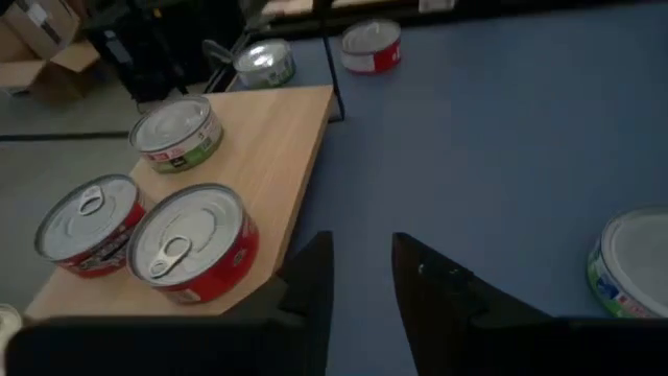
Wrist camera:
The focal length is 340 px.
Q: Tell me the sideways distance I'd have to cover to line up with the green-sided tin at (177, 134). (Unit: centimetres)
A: 16.1 cm left
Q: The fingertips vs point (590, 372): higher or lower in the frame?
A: Higher
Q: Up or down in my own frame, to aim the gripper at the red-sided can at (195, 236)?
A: Down
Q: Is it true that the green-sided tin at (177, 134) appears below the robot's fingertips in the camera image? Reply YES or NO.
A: NO
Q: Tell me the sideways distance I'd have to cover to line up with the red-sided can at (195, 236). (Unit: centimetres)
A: 10.9 cm left
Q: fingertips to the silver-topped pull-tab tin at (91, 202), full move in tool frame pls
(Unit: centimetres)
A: 22.0 cm left, 5.1 cm down, 16.9 cm forward
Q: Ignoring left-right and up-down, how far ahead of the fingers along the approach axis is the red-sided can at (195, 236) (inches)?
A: About 4.5 in
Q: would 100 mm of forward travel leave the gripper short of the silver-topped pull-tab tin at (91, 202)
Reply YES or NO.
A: YES
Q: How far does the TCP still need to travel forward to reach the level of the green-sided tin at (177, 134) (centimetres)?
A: About 22.1 cm
